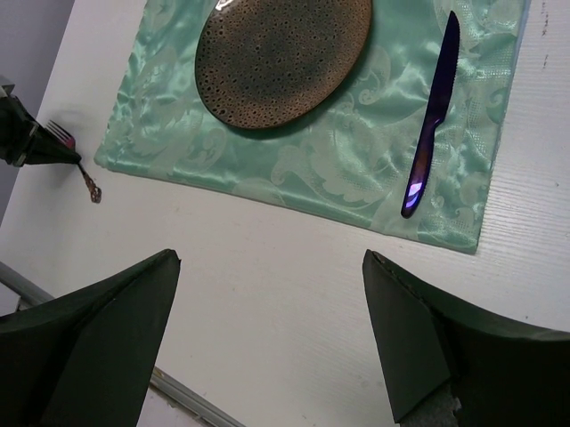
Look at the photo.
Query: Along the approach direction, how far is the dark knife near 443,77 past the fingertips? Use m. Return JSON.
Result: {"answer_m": 0.244}
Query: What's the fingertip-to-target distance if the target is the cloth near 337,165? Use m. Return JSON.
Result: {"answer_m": 0.250}
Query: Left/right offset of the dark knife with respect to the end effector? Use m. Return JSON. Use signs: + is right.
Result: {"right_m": 0.161}
